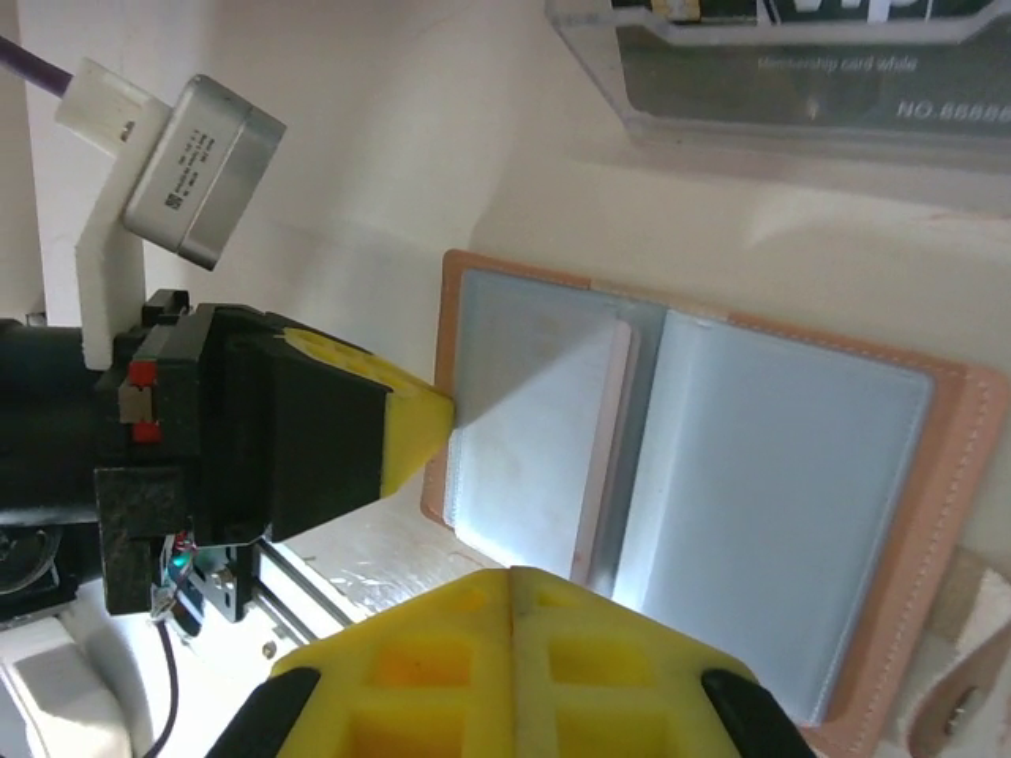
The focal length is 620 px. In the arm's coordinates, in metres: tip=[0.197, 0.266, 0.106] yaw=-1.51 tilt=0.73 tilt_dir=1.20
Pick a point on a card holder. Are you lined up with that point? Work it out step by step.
Card holder: pixel (763, 480)
Spot straight below the gripper: (720, 465)
Gap right in the image ~ 0.011 m
Gap up in the image ~ -0.002 m
Image right, in the arm's axes = (cos(yaw), sin(yaw)) = (cos(-1.51), sin(-1.51)) = (0.061, -0.998)
Image up, in the arm's axes = (-sin(yaw), cos(yaw)) = (0.998, 0.061)
Move = gap right * image right + gap up * image up = 0.011 * (0.061, -0.998) + (-0.002) * (0.998, 0.061) = (-0.001, -0.011) m
Goal = tip + move = (0.197, 0.266) + (-0.001, -0.011) = (0.196, 0.255) m
Distance to move = sqrt((-0.001)**2 + (-0.011)**2) = 0.011 m
Lined up (within 0.02 m)? 0.011 < 0.02, so yes
